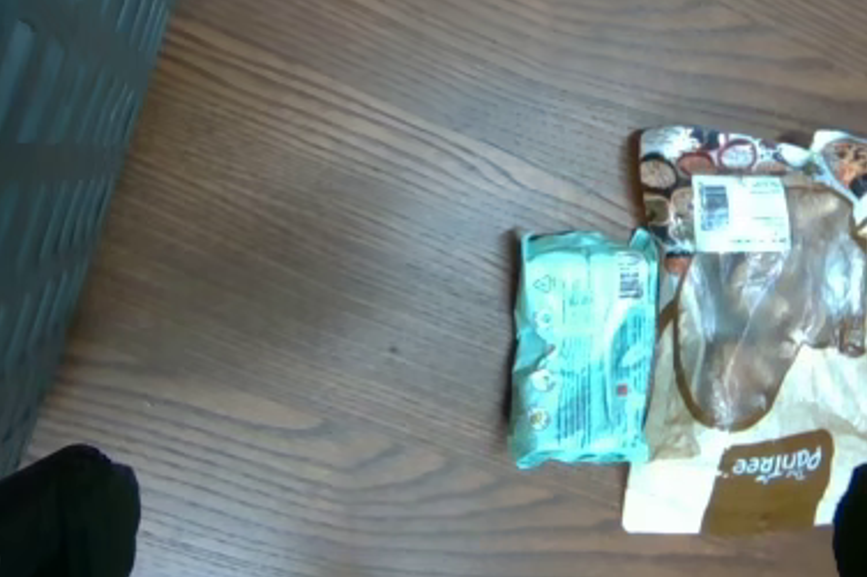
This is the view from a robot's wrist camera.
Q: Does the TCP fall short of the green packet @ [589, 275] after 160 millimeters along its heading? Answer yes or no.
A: yes
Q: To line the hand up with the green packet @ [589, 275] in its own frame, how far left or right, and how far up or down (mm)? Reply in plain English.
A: It's 54 millimeters right and 117 millimeters down.
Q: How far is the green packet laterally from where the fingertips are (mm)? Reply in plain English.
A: Roughly 54 millimeters right.
